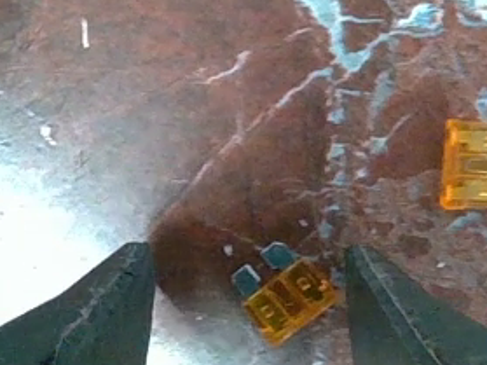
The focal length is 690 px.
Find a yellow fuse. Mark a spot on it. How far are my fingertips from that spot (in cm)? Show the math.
Where the fingertips would meet: pixel (226, 256), depth ≈ 14.9 cm
Yellow fuse: pixel (301, 294), depth ≈ 15.2 cm
Forward = object depth − fingertip depth = 15.2 − 14.9 = 0.3 cm
Right of the fingertips ≈ 1.6 cm
Down from the fingertips ≈ 0.9 cm
Total distance = √(forward² + right² + down²) = √(0.3² + 1.6² + 0.9²) = 1.9 cm
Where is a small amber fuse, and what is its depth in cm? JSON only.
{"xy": [479, 151], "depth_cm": 14.2}
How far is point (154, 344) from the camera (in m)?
0.159
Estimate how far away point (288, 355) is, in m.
0.157
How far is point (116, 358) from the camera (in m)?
0.110
